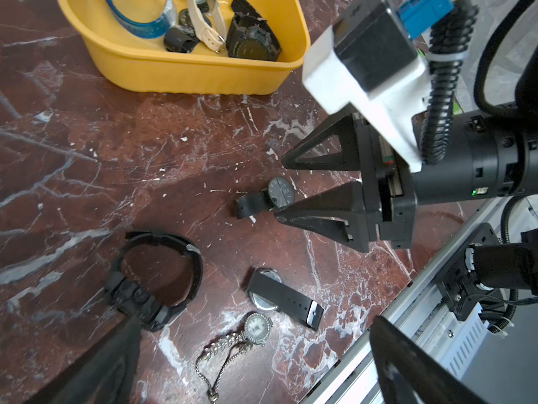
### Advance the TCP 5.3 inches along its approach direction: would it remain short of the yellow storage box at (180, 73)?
Yes

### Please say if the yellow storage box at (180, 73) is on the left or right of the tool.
Left, judging by the image.

